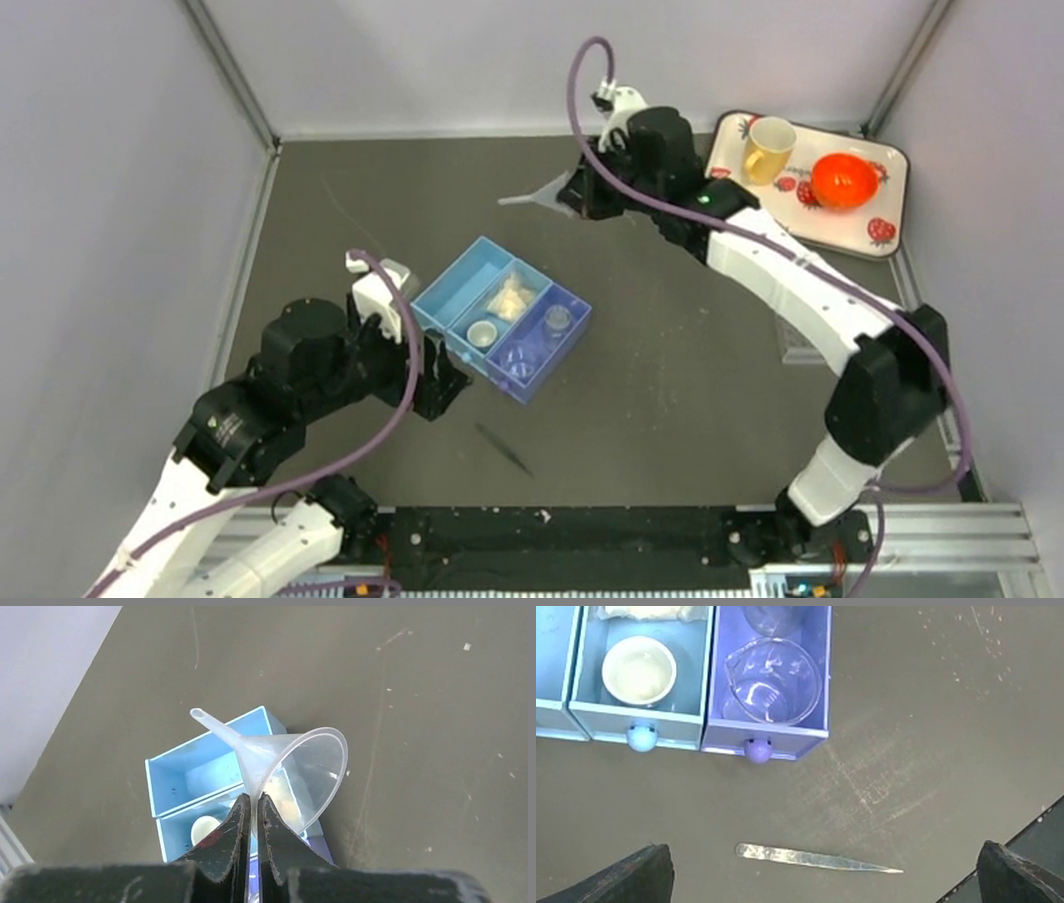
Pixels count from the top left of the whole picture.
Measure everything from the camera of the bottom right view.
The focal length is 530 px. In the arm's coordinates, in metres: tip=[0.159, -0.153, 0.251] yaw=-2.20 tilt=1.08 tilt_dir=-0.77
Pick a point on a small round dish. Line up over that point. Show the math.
Small round dish: pixel (639, 673)
Where the gripper would land: (740, 877)
Error right in the image ≈ -0.074 m
Error up in the image ≈ 0.129 m
Image right, in the arm's axes = (cos(yaw), sin(yaw)) = (cos(-2.20), sin(-2.20)) = (-0.589, -0.808)
Image up, in the arm's axes = (-sin(yaw), cos(yaw)) = (0.808, -0.589)
Move = error right × image right + error up × image up = -0.074 × (-0.589, -0.808) + 0.129 × (0.808, -0.589) = (0.148, -0.016) m
Goal = tip + move = (0.159, -0.153) + (0.148, -0.016) = (0.307, -0.169) m
Distance to move = √(0.148² + (-0.016)²) = 0.149 m
Lined up before the move (within 0.02 m)? 0.149 ≥ 0.02, so no
